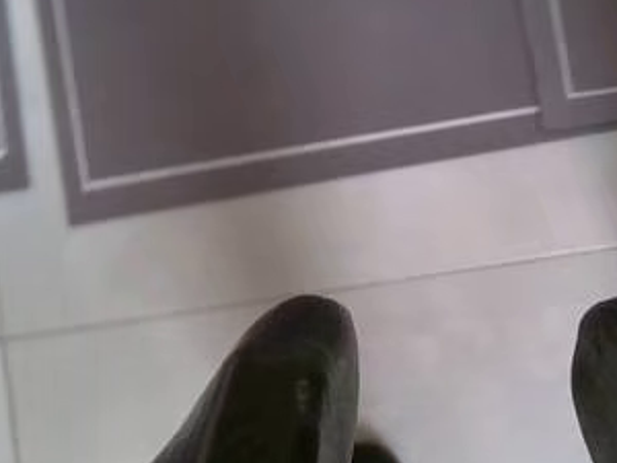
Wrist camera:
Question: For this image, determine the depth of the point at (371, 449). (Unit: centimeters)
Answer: 62.7

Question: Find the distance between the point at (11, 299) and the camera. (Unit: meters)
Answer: 0.659

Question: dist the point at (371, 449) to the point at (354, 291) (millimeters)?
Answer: 122

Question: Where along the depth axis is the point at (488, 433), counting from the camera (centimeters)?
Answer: 62.3

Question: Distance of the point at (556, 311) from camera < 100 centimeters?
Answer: yes

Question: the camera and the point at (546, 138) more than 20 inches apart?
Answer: yes

